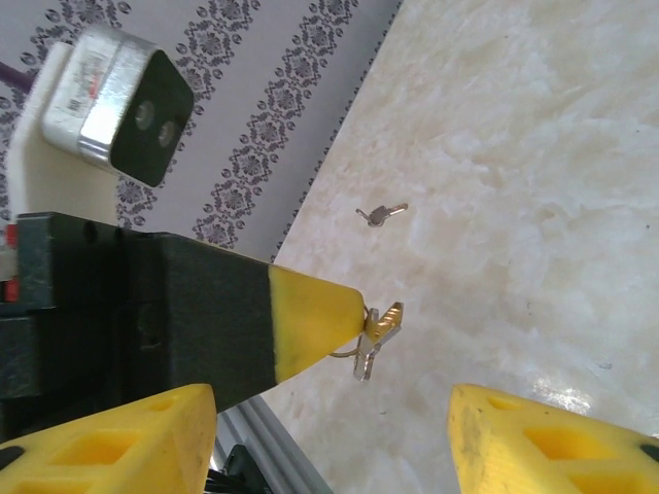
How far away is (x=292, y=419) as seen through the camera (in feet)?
1.321

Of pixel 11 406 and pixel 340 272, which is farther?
pixel 340 272

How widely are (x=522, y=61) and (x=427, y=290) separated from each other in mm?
228

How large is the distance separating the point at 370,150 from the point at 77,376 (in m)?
0.448

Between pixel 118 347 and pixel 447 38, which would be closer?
pixel 118 347

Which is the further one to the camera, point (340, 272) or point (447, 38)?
point (447, 38)

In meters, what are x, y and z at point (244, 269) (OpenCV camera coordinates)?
(-0.025, 0.005, 0.121)

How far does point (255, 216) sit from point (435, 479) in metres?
0.471

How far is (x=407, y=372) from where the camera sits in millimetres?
319

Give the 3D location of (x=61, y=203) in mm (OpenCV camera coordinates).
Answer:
(-88, -16, 131)

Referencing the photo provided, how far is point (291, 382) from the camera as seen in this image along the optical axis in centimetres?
42.8

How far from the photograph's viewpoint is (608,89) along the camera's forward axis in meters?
0.286

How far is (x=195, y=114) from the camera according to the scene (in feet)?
1.897

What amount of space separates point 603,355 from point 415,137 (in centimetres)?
29.4

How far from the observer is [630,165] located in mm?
252

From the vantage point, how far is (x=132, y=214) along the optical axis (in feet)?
1.828

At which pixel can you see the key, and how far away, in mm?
(379,327), 141 mm

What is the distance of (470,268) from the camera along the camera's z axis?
0.314 metres
